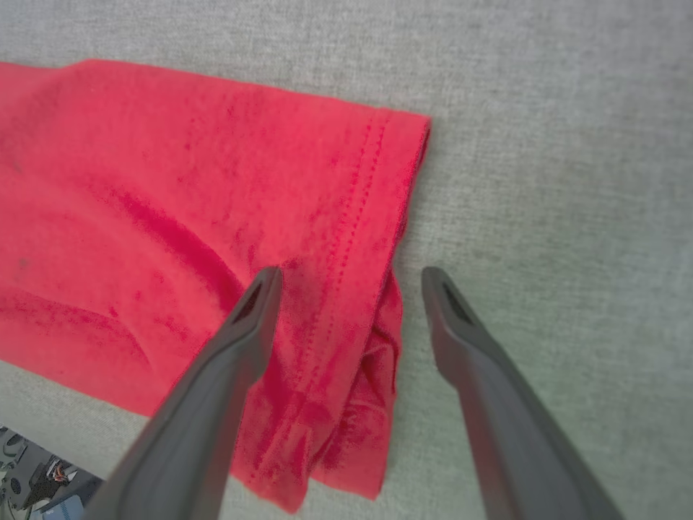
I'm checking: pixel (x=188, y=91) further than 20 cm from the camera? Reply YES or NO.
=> NO.
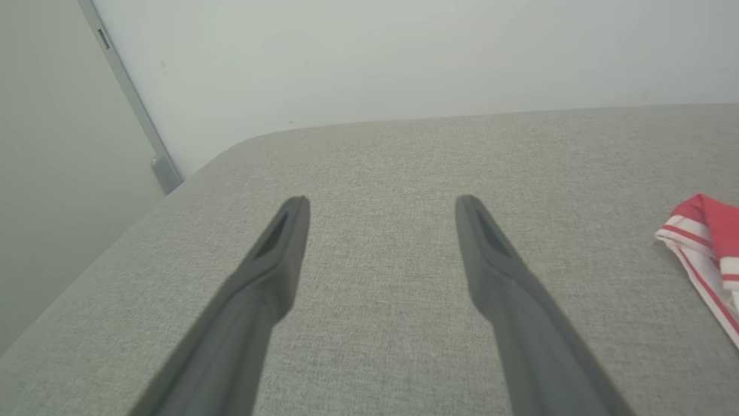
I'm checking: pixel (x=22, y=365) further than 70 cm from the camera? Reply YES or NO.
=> NO.
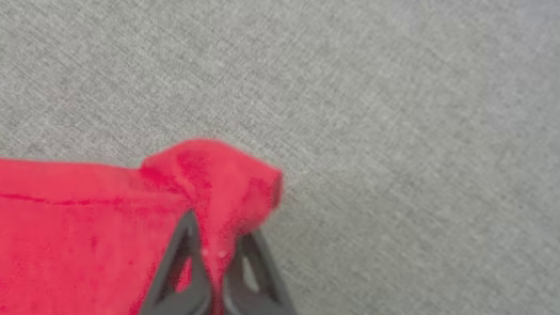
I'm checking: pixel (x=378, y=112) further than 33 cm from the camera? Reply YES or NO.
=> NO.
